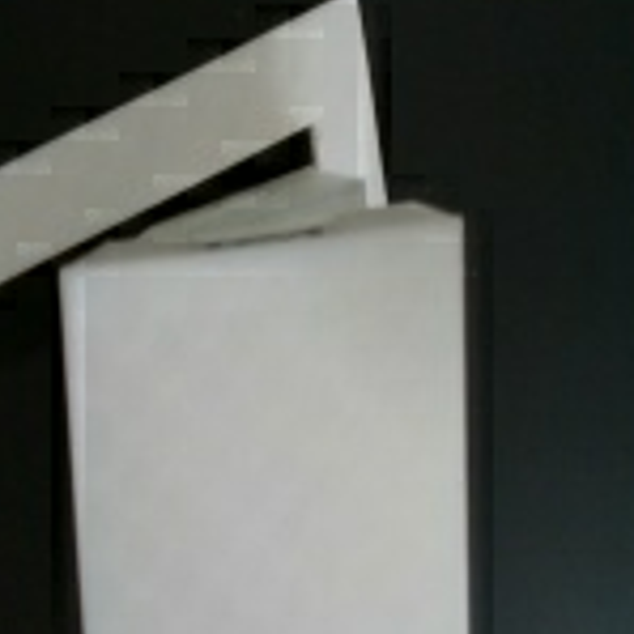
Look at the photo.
Next: the angled white strip at x=134, y=176 or the point at x=125, y=355, which is closer to the camera?
The point at x=125, y=355, it seems.
How far away does the cabinet at x=261, y=465 sit from the point where this was shot? Roughly is fine.
94 millimetres or so.
I want to know how far the point at x=180, y=180 is from the camera. Roughly is fine.
The camera is 224 millimetres from the point at x=180, y=180.
Please report the distance between the lens and the point at x=61, y=99. Roughly is fine.
Approximately 246 millimetres.
Depth of the point at x=282, y=491 from the viewer? Roughly is fine.
Close to 94 millimetres.
Depth of the point at x=10, y=95 from the viewer? Roughly is fine.
Around 244 millimetres.
Find the real distance, not the image one, between the point at x=151, y=19 and the point at x=10, y=95. Roughly is fine.
53 millimetres or so.
camera distance: the point at x=151, y=19 less than the point at x=291, y=474? Reply YES or NO.
NO
